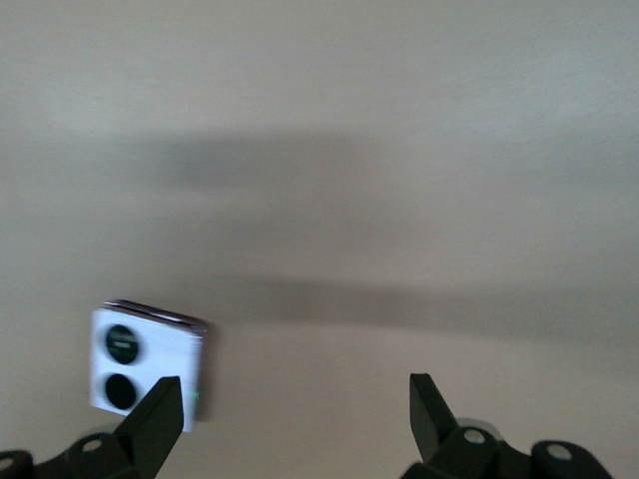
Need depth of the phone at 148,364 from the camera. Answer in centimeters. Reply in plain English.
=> In this image, the depth of the phone at 148,364 is roughly 26.8 cm.
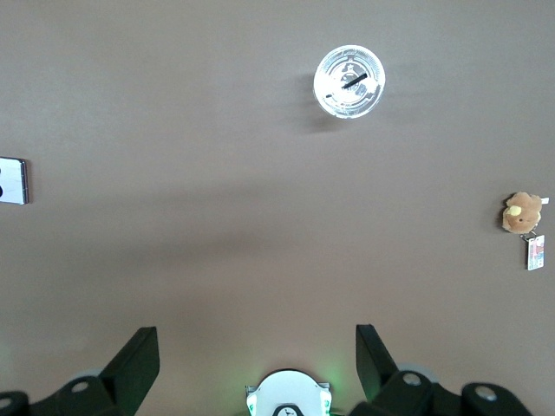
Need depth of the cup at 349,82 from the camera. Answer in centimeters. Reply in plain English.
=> In this image, the depth of the cup at 349,82 is roughly 46.0 cm.
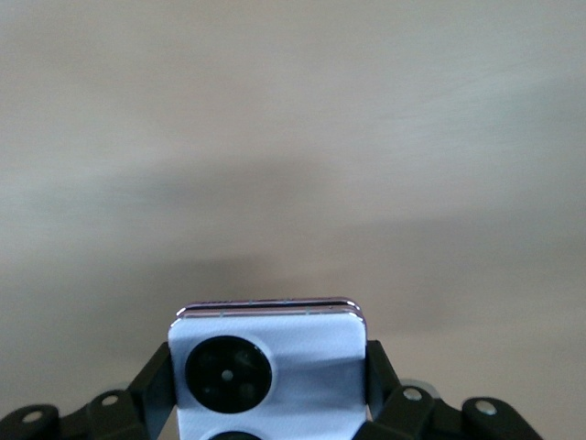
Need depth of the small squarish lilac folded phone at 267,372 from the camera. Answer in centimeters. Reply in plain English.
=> In this image, the depth of the small squarish lilac folded phone at 267,372 is roughly 13.0 cm.
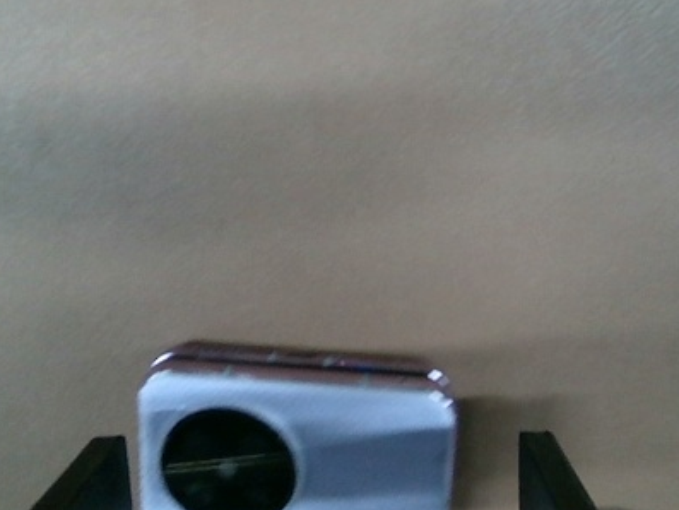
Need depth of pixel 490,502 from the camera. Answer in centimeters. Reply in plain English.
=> In this image, the depth of pixel 490,502 is roughly 17.1 cm.
